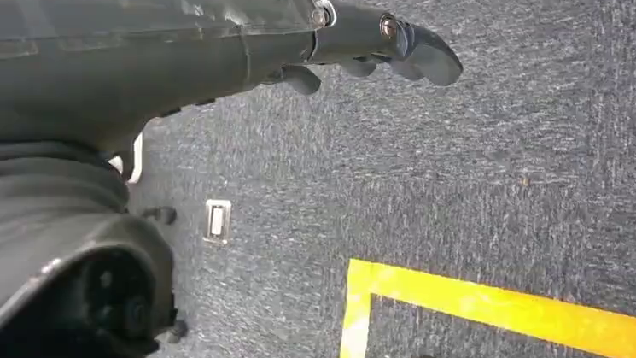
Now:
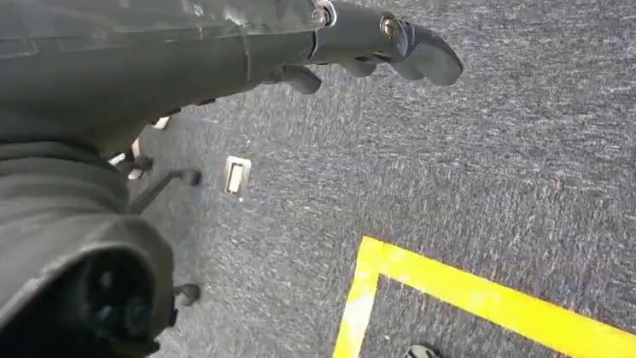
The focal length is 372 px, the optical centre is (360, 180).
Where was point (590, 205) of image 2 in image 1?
[557, 196]
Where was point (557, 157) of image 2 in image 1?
[520, 156]
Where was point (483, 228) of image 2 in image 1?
[463, 233]
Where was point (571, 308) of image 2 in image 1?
[556, 297]
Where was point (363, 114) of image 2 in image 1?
[334, 141]
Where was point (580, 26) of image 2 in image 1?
[520, 33]
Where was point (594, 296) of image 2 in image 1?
[575, 282]
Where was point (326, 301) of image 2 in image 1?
[323, 330]
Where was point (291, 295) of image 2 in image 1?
[287, 329]
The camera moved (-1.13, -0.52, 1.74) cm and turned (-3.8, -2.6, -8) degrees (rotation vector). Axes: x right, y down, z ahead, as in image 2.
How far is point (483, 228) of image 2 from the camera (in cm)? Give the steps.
Match in image 1: (463, 233)
Lens distortion: small
With the camera's turn undone = (463, 233) rotated by (3.8, 2.6, 8) degrees = (474, 224)
Shift in x = 474 − 483 = -9 px, too small to triangulate
Depth by eye ≈ 59.0 cm
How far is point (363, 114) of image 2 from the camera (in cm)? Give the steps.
Match in image 1: (334, 141)
Lens distortion: small
With the camera's turn undone = (334, 141) rotated by (3.8, 2.6, 8) degrees = (358, 114)
Shift in x = 358 − 363 = -5 px, too small to triangulate
Depth by eye ≈ 77.1 cm
